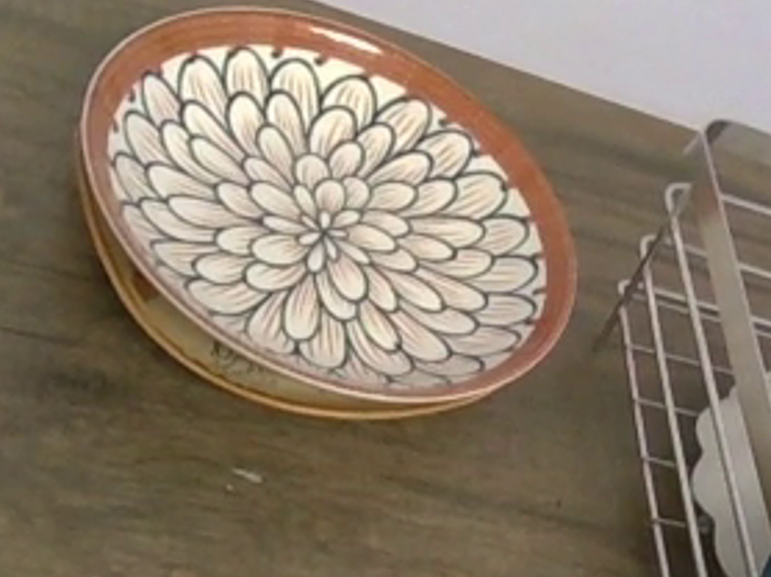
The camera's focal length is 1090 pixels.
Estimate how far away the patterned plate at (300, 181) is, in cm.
41.8
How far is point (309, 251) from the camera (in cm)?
44.1
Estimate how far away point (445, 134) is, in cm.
49.6
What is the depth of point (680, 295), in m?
0.56
